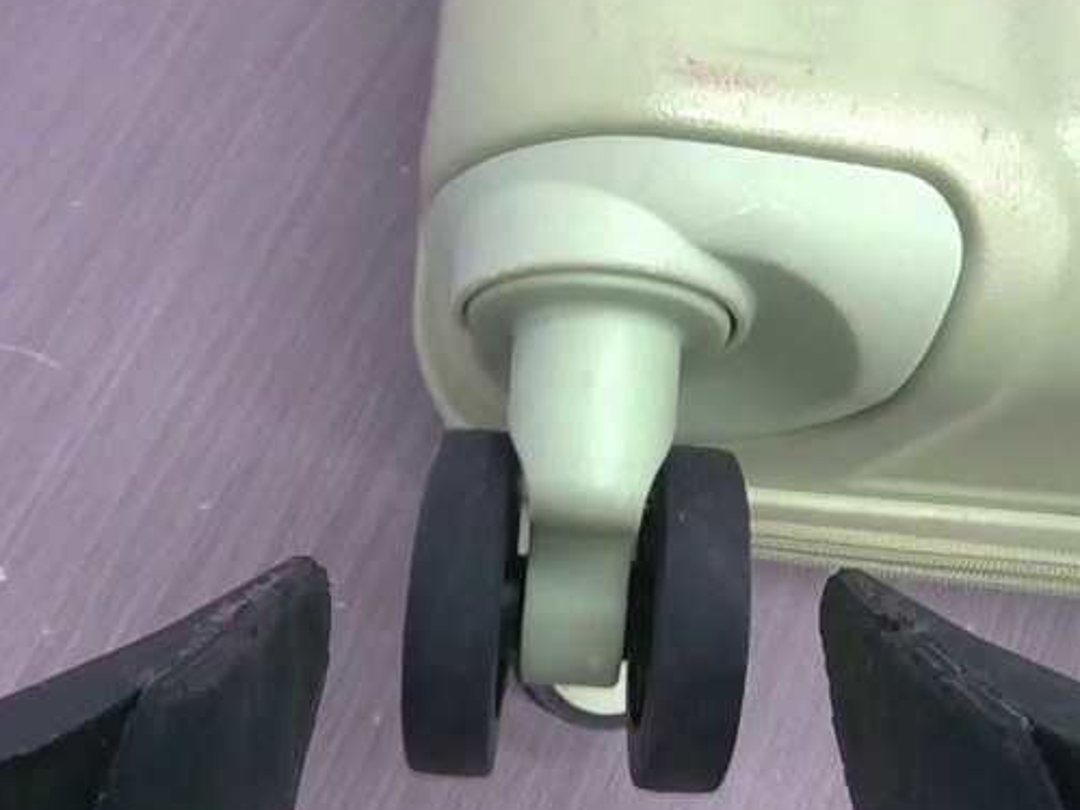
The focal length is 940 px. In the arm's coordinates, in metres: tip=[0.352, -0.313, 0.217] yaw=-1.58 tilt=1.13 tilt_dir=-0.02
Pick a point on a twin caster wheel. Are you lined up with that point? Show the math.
Twin caster wheel: pixel (691, 564)
Going straight down, the gripper lands at: (570, 575)
Error right in the picture ≈ 0.016 m
Error up in the picture ≈ -0.001 m
Picture right, in the arm's axes = (cos(yaw), sin(yaw)) = (cos(-1.58), sin(-1.58)) = (-0.009, -1.000)
Picture up, in the arm's axes = (-sin(yaw), cos(yaw)) = (1.000, -0.009)
Move = error right · picture right + error up · picture up = 0.016 · (-0.009, -1.000) + (-0.001) · (1.000, -0.009) = (-0.001, -0.016) m
Goal = tip + move = (0.352, -0.313) + (-0.001, -0.016) = (0.351, -0.329) m
Distance to move = √((-0.001)² + (-0.016)²) = 0.016 m
Lined up (within 0.02 m)? 0.016 < 0.02, so yes
